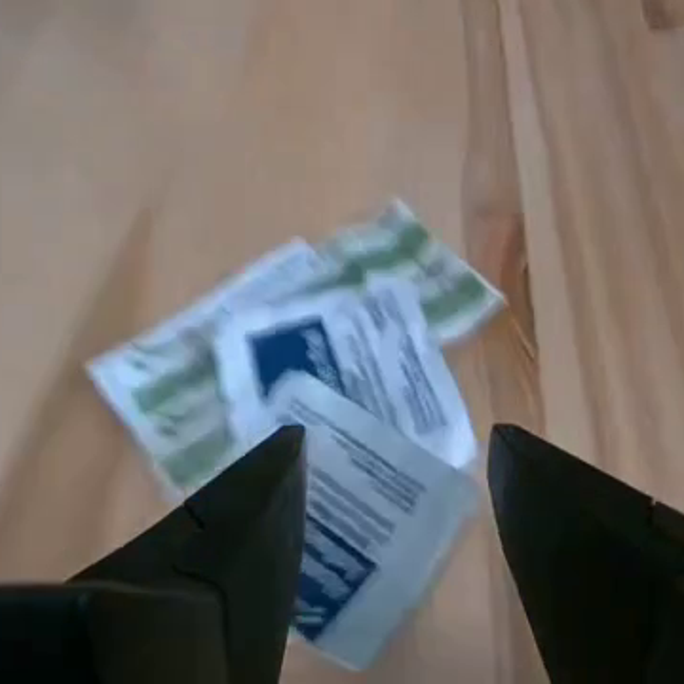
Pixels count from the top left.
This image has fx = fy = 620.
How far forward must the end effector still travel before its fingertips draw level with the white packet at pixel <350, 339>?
3.7 centimeters
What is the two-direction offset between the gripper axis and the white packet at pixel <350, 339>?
left: 1.0 centimeters, up: 0.6 centimeters
